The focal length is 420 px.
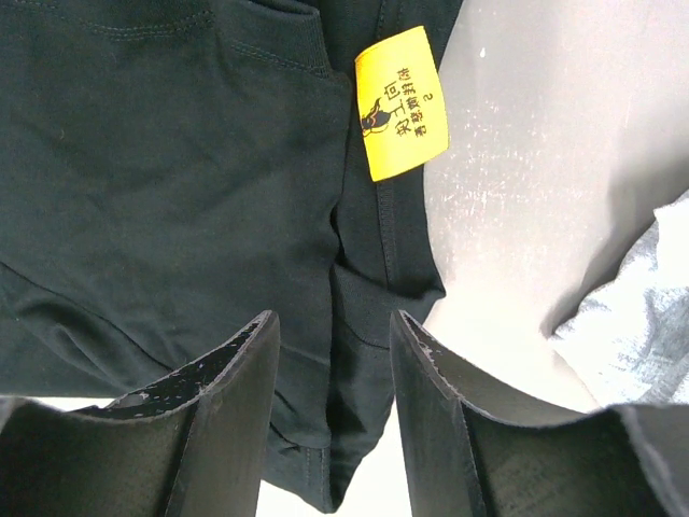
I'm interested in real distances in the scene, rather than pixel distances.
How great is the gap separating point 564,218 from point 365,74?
0.371ft

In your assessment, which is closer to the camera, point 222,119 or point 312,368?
point 222,119

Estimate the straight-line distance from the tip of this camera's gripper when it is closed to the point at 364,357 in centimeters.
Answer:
5.6

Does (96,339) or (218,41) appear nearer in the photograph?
(218,41)

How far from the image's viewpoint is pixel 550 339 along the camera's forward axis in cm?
21.5

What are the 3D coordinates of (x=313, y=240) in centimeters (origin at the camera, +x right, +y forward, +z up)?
(-1.4, 19.1, 1.0)

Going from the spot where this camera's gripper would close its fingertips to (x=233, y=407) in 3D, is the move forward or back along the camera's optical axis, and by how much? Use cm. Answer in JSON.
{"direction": "back", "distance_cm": 6.5}

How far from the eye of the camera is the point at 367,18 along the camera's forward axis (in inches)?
6.36

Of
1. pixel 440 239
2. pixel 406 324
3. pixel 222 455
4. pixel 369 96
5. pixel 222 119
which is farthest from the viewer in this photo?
pixel 440 239

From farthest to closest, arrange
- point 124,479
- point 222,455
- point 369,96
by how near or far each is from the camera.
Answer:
point 369,96, point 222,455, point 124,479

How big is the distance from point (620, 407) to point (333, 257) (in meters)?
0.160

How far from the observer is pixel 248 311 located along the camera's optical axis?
0.685ft

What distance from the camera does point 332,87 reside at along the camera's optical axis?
0.158 m

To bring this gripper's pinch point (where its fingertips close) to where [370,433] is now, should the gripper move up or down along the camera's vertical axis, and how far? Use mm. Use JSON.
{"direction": "down", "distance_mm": 67}

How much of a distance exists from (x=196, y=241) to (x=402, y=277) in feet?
0.321

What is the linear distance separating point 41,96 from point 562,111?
0.721 ft

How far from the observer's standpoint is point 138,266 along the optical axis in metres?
0.204

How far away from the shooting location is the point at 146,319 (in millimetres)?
210

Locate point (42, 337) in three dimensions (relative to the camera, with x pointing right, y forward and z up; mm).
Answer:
(-149, 206, -37)

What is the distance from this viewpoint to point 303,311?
7.83 inches

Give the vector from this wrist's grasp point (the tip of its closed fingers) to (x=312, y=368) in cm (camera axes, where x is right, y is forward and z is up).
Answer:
(-1.2, 5.4, -3.1)

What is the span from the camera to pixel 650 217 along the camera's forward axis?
192mm

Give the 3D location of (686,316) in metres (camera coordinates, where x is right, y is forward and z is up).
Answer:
(0.152, 0.185, -0.024)

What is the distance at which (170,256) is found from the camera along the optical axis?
0.664 feet

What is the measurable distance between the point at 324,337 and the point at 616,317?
0.448ft

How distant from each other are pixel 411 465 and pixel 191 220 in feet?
0.472

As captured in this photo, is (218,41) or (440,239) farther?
(440,239)
